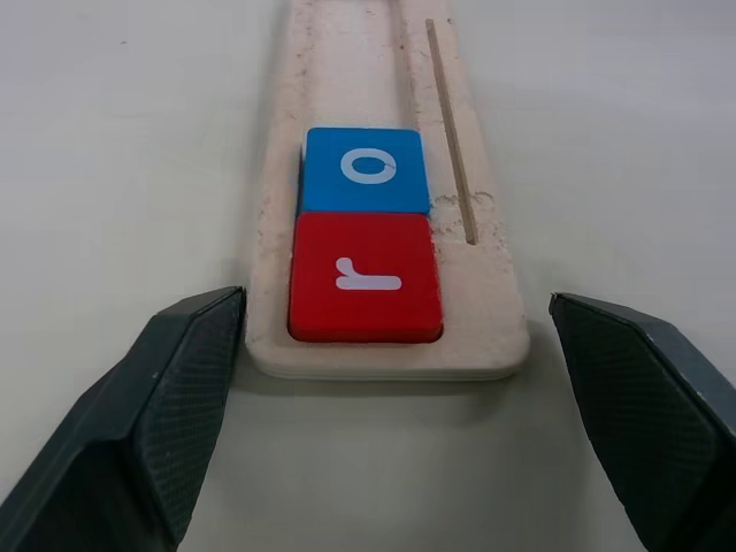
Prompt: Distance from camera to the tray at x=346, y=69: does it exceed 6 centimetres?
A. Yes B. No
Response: A

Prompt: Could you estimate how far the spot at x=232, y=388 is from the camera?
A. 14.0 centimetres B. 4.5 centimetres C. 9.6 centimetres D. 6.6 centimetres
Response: C

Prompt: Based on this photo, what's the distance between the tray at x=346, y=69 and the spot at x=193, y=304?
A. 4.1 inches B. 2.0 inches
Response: A

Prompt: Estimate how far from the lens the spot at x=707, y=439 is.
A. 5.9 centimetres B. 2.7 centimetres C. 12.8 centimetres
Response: A

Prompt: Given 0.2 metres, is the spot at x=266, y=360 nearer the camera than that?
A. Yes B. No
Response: A

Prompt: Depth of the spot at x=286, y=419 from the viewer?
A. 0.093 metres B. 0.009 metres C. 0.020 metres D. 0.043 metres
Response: A

